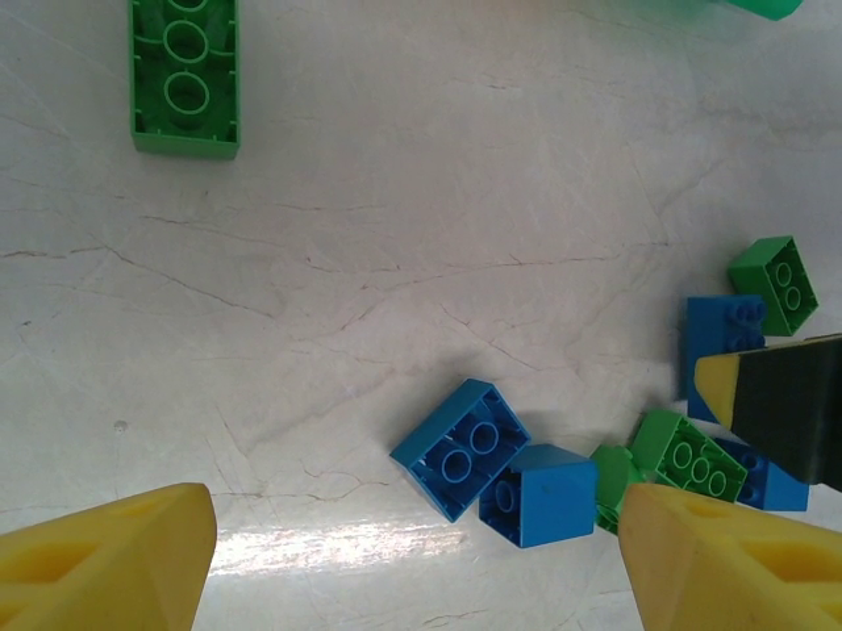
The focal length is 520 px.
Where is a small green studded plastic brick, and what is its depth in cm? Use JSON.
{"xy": [671, 450], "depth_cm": 25.5}
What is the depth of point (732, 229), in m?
0.299
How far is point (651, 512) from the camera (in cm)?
8.2
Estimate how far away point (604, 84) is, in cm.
25.8
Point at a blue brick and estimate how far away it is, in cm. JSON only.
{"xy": [454, 454], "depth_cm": 20.8}
